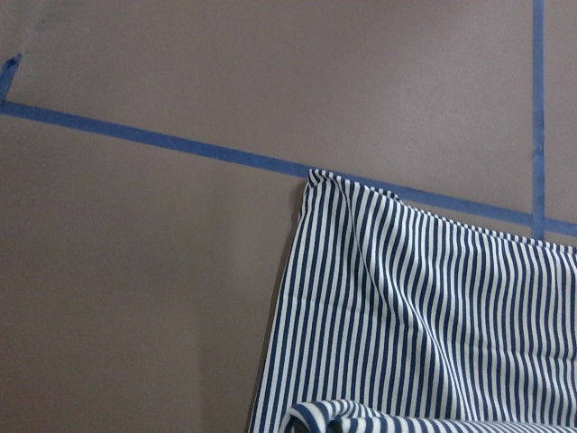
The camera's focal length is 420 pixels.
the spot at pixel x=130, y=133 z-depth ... 30 cm
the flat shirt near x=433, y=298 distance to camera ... 29 cm
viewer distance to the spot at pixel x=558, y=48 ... 36 cm
